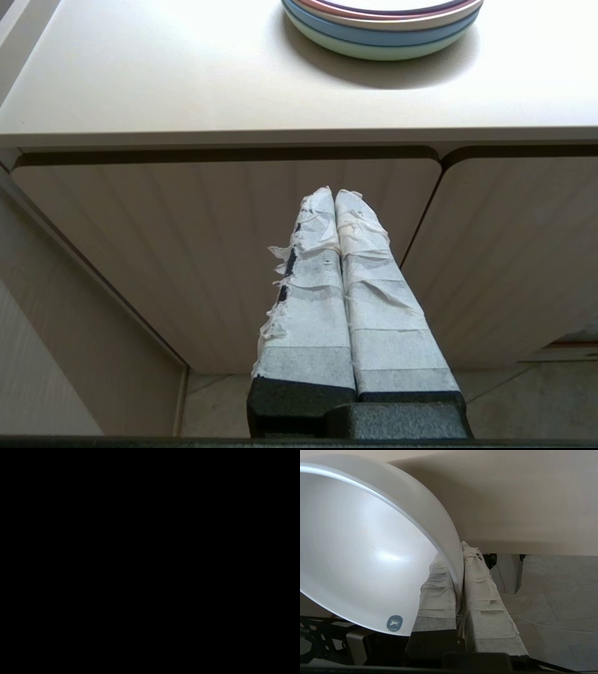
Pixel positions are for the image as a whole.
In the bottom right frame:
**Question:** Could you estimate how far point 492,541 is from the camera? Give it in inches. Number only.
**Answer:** 7

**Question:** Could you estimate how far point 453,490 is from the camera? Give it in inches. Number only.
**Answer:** 6

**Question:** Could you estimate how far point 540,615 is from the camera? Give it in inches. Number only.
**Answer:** 62

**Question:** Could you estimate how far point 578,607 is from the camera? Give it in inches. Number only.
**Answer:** 56

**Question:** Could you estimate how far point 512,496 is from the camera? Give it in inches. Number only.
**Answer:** 6

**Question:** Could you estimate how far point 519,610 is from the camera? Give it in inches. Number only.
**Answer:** 64

